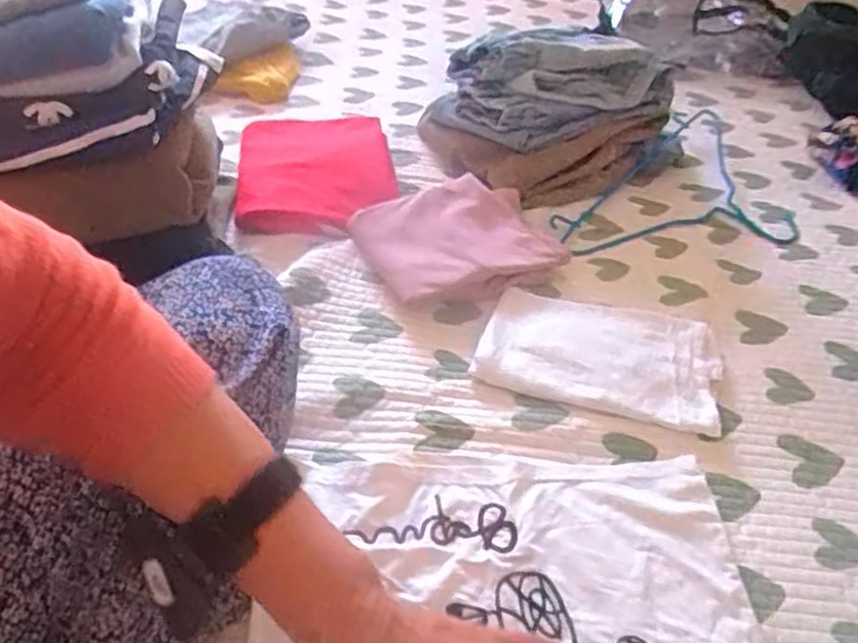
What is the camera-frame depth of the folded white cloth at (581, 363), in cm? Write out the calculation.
Edge pixels: (484, 330), (718, 380)
Physical span across the view ≈ 21.9 cm
Apparent span = sqrt((718 - 484)^2 + (380 - 330)^2) = 239 px
Focal length ≈ 700 px
Depth = focal length * physical span / apparent span = 700 * 21.9 / 239 = 64.1 cm
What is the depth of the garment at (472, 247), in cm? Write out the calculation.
Edge pixels: (348, 224), (570, 255)
Physical span across the view ≈ 23.8 cm
Apparent span = sqrt((570 - 348)^2 + (255 - 224)^2) = 224 px
Depth = focal length * physical span / apparent span = 700 * 23.8 / 224 = 74.4 cm
